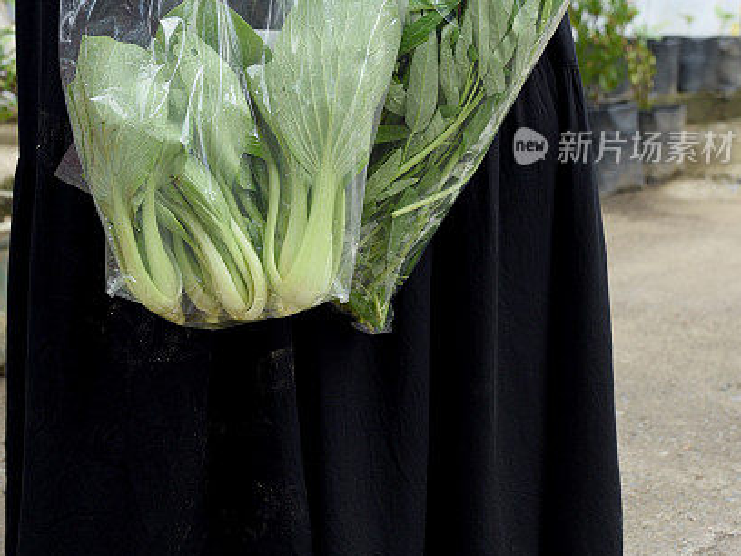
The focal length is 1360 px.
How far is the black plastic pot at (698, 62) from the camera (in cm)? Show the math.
Endpoints: (696, 38), (696, 93)
Physical size ≈ 27.8 cm
Size in pixels = 93 - 38 = 55 px
Distance from the camera = focal length · physical size / size in pixels = 1360 · 27.8 / 55 = 687.4 cm
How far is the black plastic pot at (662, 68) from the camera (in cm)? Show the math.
Endpoints: (664, 37), (664, 98)
Physical size ≈ 29.0 cm
Size in pixels = 98 - 37 = 61 px
Distance from the camera = focal length · physical size / size in pixels = 1360 · 29.0 / 61 = 646.6 cm
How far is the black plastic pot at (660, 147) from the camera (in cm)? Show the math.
Endpoints: (660, 104), (660, 182)
Physical size ≈ 34.1 cm
Size in pixels = 182 - 104 = 78 px
Distance from the camera = focal length · physical size / size in pixels = 1360 · 34.1 / 78 = 594.6 cm
